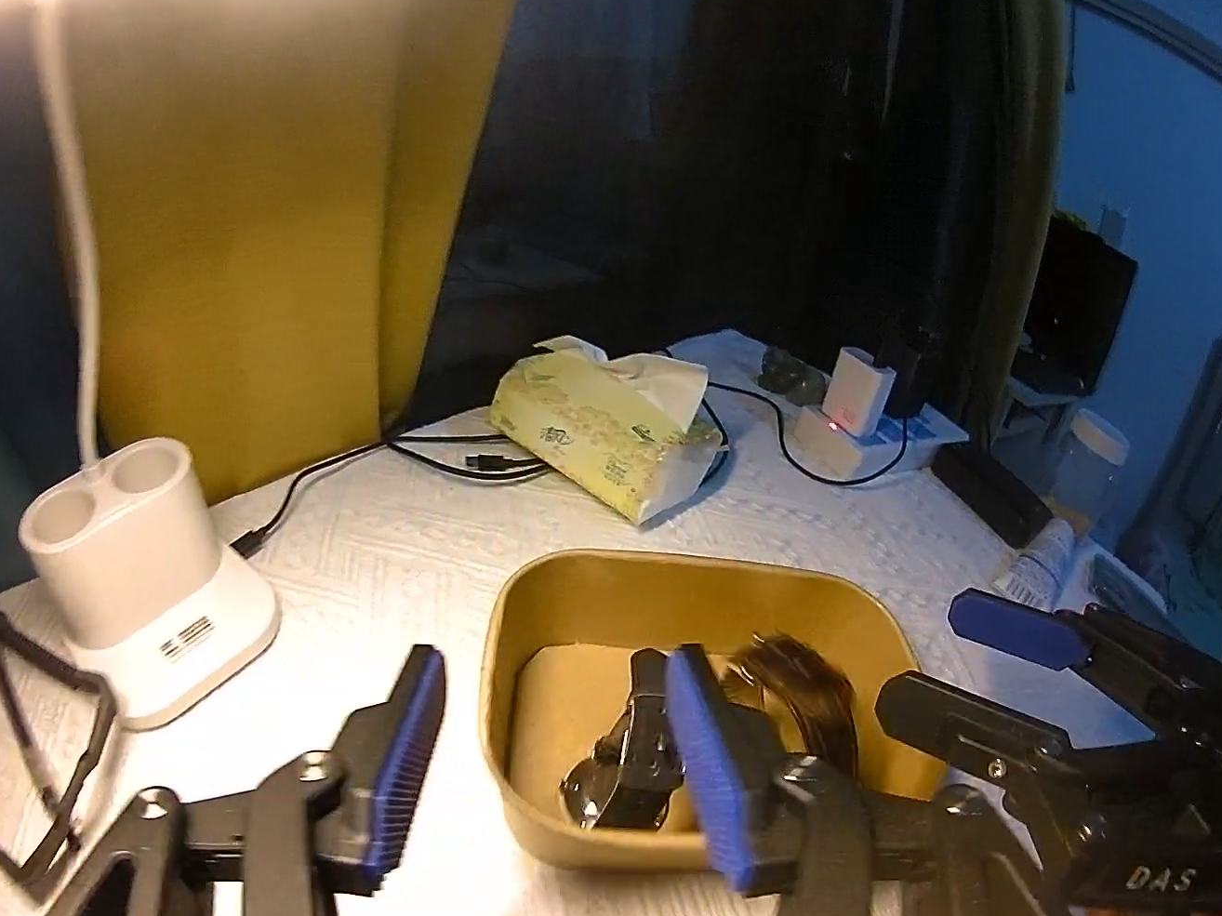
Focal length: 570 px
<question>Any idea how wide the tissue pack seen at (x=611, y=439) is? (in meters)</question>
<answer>0.087 m</answer>
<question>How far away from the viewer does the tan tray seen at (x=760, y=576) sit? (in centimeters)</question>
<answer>22.4 cm</answer>
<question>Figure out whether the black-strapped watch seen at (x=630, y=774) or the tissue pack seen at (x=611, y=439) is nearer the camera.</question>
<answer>The black-strapped watch</answer>
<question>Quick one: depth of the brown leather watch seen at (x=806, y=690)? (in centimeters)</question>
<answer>16.7 cm</answer>
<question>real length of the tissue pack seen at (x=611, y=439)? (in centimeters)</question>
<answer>12.6 cm</answer>
